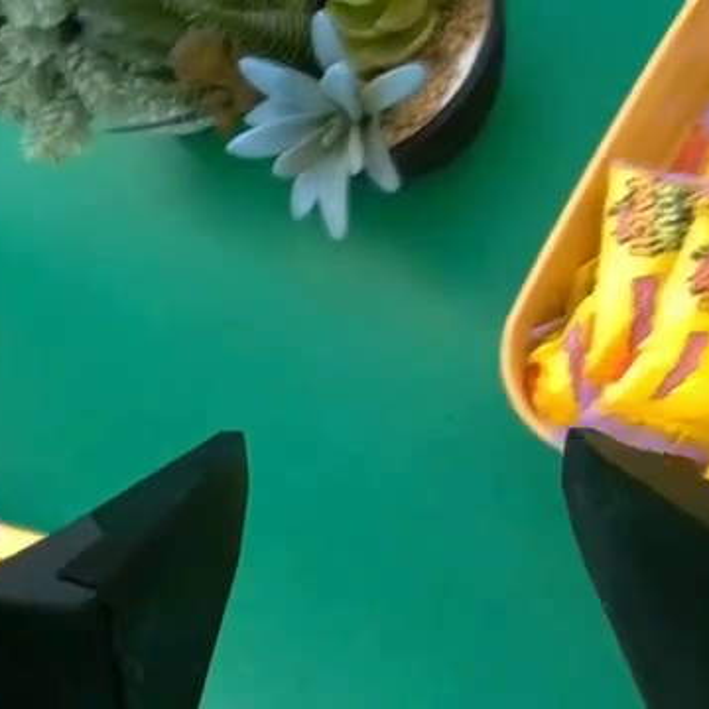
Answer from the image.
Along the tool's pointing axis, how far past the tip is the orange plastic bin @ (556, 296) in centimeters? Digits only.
9.4

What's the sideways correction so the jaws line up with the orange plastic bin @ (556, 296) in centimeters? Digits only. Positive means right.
+5.4

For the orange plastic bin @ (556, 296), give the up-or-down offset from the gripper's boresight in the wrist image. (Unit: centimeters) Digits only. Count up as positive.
+0.3

